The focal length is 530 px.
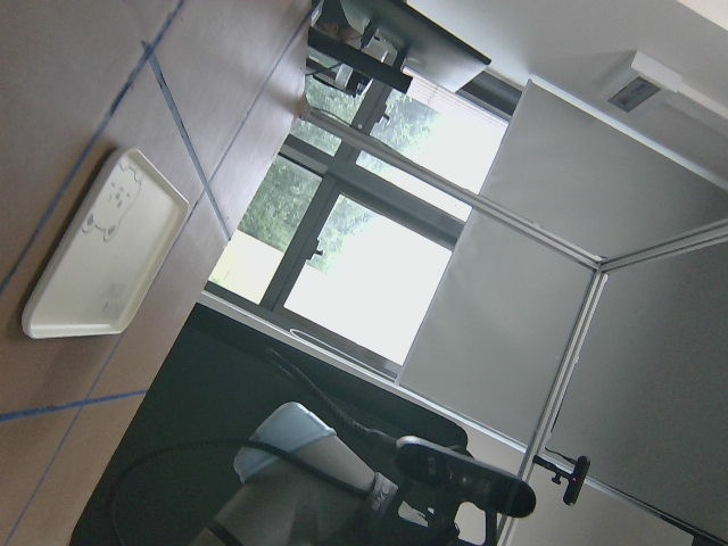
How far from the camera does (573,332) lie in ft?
4.55

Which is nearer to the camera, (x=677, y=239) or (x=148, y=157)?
(x=148, y=157)

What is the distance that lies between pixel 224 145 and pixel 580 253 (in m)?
0.97

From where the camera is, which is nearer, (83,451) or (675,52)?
(83,451)

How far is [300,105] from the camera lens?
4.355ft

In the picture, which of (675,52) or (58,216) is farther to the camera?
(675,52)

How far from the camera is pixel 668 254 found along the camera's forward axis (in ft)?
3.98

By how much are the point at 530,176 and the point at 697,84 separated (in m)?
0.81

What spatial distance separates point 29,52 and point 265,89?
64.3 centimetres

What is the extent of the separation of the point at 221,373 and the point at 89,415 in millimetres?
1064

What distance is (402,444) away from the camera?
357mm

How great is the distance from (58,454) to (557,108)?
8.912ft

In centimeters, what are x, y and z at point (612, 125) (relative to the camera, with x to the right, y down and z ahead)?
(130.6, -79.3, 278.3)

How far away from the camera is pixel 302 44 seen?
1079 mm

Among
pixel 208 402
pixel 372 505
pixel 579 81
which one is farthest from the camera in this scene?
pixel 579 81

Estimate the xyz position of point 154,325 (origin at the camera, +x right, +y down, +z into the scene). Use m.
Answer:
(-0.402, 0.095, 1.011)

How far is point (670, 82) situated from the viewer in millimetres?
2285

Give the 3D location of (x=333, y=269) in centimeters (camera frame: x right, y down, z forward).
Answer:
(-16.1, -3.7, 277.7)

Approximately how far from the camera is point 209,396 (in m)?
1.93

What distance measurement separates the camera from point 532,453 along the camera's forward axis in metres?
1.33

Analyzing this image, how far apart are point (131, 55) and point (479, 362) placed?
2.31 m

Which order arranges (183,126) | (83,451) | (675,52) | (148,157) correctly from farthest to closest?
1. (675,52)
2. (83,451)
3. (183,126)
4. (148,157)

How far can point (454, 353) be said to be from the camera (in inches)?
101.22
